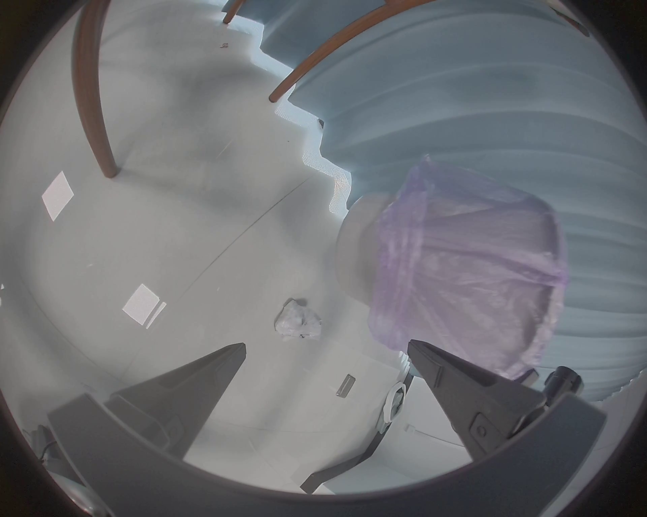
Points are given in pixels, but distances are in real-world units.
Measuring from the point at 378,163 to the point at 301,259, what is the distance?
0.366 meters

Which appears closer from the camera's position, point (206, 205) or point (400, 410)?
point (206, 205)

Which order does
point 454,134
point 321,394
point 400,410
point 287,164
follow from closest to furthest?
1. point 454,134
2. point 287,164
3. point 321,394
4. point 400,410

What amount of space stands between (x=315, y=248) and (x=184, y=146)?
42.2cm

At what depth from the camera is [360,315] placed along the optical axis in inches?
30.96

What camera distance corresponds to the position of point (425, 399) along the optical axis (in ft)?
4.354

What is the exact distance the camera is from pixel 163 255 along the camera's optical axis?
254 mm

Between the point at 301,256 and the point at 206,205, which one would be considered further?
the point at 301,256

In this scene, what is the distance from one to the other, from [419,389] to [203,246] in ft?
7.184

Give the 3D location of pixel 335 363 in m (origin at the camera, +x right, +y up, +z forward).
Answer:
(0.051, -0.443, 0.675)

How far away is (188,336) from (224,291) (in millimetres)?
128

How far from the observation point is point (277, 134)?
402mm

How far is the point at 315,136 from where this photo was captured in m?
0.495

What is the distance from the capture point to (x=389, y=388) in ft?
4.129

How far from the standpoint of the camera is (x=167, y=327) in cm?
26.8

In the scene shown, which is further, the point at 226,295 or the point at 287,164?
the point at 287,164

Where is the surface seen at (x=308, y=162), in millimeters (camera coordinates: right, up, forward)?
(-45, 292, 486)

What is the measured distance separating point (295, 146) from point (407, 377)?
2.219 meters

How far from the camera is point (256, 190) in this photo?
38.1 cm

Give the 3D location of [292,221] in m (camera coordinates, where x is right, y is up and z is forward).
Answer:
(-0.082, 0.100, 0.463)

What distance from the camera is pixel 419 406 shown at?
130.4cm

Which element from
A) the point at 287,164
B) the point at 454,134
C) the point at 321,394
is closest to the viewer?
the point at 454,134

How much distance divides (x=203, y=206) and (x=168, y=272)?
0.145 m
